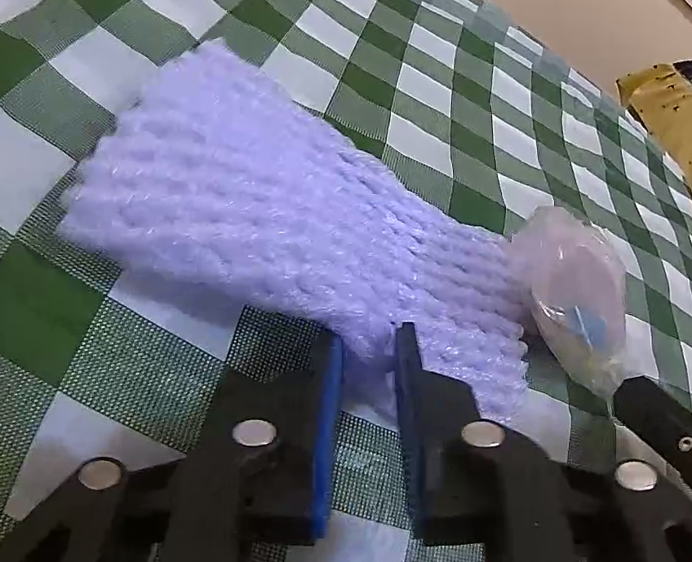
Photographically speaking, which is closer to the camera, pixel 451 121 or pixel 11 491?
pixel 11 491

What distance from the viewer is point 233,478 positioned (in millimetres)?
72

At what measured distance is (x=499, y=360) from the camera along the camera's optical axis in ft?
0.479

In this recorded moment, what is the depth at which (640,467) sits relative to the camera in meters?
0.069

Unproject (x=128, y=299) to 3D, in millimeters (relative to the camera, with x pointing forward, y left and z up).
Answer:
(114, 53, -6)

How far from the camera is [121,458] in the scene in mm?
96

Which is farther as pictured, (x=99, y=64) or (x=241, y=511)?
(x=99, y=64)

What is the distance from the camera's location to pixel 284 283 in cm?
11.9

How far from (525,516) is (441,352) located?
0.252ft

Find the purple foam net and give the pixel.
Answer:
(272, 201)

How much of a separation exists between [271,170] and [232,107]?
24 mm

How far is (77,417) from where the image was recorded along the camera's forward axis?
0.096 metres

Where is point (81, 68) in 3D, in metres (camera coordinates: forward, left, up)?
(0.136, 0.087, 0.066)

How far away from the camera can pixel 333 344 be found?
116 millimetres

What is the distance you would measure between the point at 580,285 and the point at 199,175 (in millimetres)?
123

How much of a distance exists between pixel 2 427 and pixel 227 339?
60mm

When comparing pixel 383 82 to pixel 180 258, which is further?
pixel 383 82

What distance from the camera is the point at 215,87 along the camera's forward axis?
137mm
